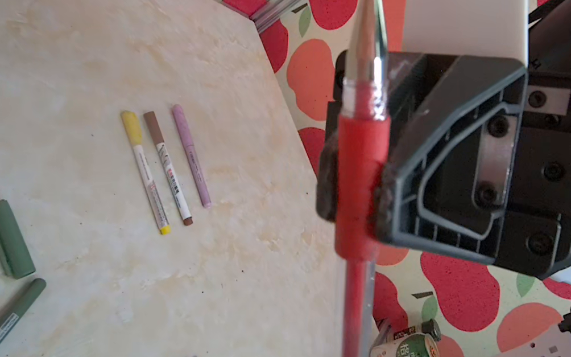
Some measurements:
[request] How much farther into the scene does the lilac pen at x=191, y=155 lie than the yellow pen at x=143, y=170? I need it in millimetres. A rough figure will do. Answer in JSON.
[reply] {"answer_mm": 74}
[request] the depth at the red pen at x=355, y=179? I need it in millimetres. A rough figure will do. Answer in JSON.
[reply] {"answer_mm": 78}
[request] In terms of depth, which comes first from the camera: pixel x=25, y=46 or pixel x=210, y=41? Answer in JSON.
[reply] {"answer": "pixel x=25, y=46"}
